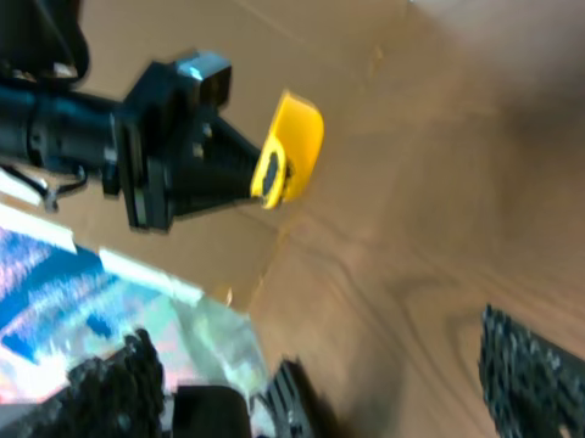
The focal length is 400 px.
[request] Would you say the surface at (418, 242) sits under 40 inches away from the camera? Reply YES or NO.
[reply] YES
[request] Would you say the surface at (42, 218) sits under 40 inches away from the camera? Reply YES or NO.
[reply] YES
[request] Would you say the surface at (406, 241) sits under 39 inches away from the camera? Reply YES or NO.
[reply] YES
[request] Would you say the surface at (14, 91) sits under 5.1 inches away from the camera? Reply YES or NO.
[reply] NO
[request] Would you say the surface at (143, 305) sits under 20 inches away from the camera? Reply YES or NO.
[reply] NO
